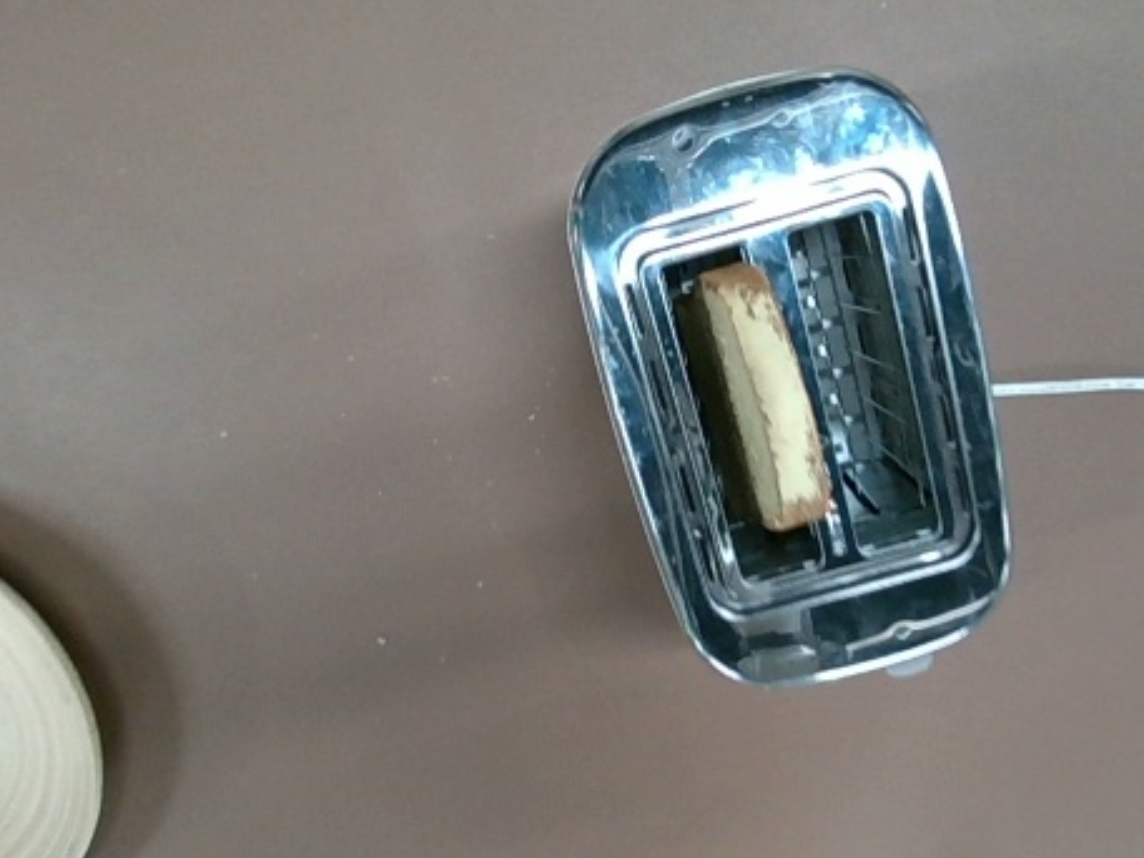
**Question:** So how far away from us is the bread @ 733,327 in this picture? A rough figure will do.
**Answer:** 0.36 meters

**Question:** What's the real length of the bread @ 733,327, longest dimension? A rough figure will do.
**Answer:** 0.10 meters

